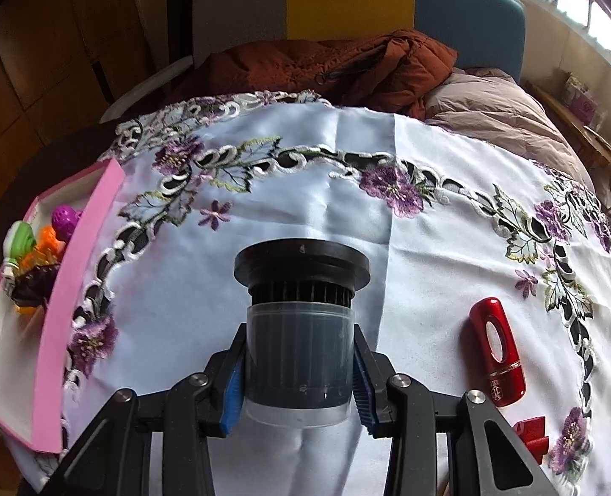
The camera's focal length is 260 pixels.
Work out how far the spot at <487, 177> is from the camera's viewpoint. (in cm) 22.6 cm.
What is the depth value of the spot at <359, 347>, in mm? 92 mm.
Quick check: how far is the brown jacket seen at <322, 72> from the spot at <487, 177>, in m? 0.390 m.
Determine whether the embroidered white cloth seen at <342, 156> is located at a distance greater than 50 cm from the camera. No.
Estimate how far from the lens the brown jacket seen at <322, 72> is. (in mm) 443 mm.
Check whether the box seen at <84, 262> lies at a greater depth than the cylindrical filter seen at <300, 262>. Yes.
